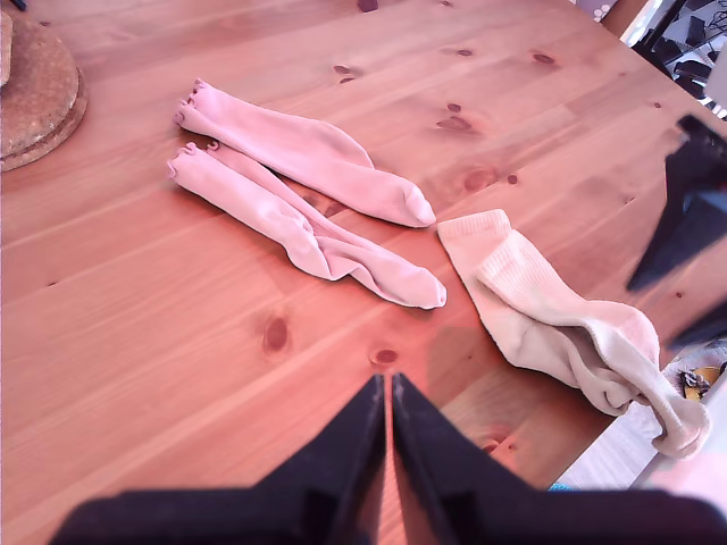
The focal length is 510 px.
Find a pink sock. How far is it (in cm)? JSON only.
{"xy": [322, 249], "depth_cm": 41.4}
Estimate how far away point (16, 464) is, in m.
0.303
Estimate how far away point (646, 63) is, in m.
0.702
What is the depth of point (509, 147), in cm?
54.9
